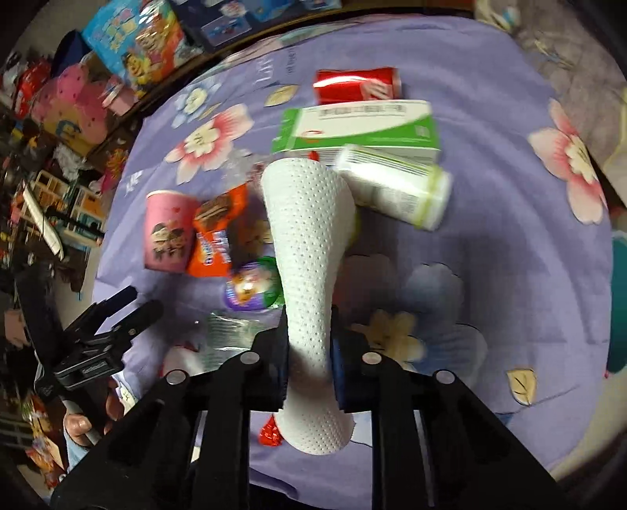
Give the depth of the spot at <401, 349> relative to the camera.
About 17cm

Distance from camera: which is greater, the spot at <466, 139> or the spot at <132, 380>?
The spot at <132, 380>

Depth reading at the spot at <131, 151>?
About 44cm

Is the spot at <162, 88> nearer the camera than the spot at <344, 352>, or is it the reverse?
The spot at <344, 352>

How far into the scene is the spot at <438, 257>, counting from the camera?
About 18cm

